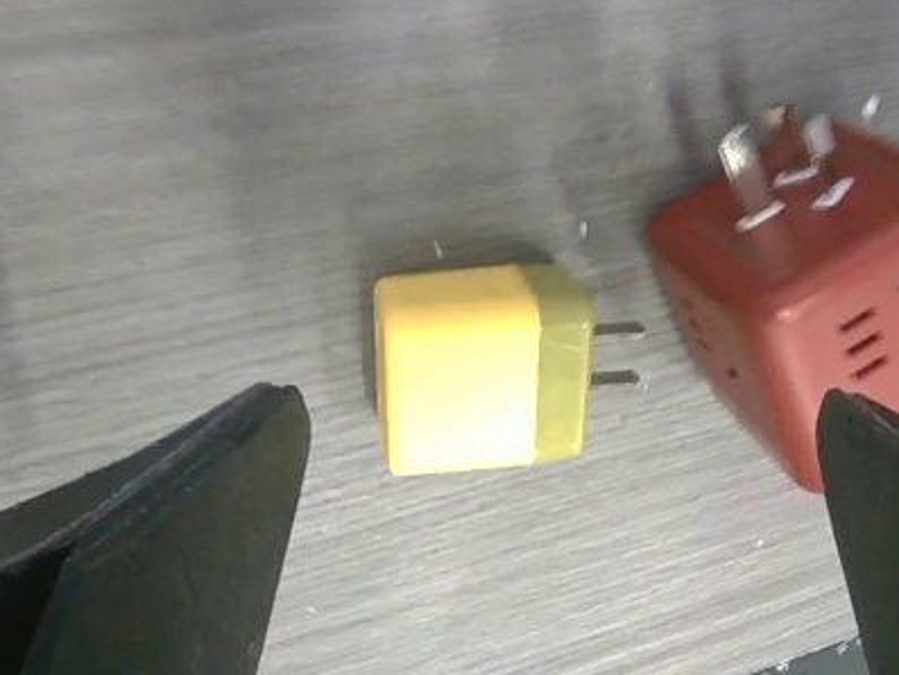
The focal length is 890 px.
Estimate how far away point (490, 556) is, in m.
0.24
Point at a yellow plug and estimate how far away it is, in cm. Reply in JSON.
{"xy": [478, 368], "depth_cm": 18.6}
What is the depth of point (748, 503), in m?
0.27
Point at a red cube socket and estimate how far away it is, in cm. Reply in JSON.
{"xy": [829, 309], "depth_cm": 17.2}
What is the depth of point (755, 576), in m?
0.28
